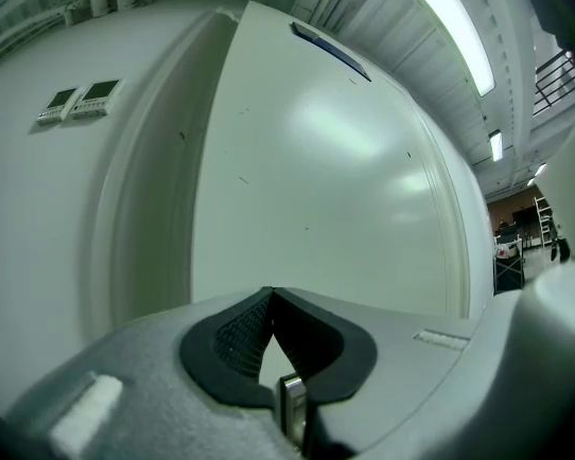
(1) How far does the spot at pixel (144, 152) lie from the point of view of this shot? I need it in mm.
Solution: The camera is 137 mm from the spot at pixel (144, 152).
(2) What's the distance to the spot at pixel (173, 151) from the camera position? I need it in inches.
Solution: About 6.0 in.
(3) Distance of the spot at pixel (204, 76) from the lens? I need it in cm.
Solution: About 17.9 cm from the camera.
